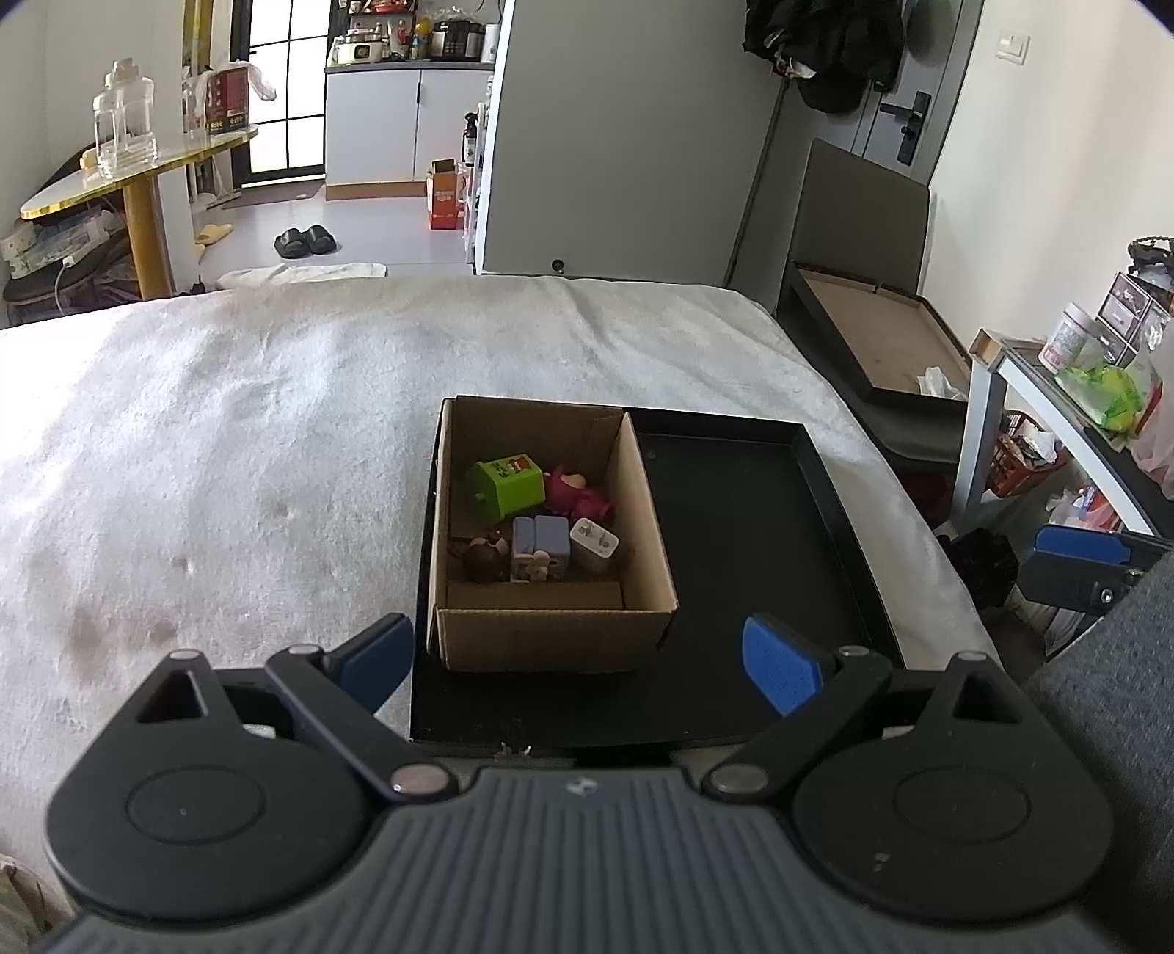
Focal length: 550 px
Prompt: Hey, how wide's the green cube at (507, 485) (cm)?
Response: It's about 5.7 cm across.

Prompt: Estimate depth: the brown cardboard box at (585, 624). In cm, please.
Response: It's 30.6 cm away.

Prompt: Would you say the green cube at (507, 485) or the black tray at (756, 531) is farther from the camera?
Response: The black tray is further.

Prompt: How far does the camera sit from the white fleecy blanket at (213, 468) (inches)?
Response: Maybe 17.2 in.

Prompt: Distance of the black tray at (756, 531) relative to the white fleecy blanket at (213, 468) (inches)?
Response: 20.4 in or so.

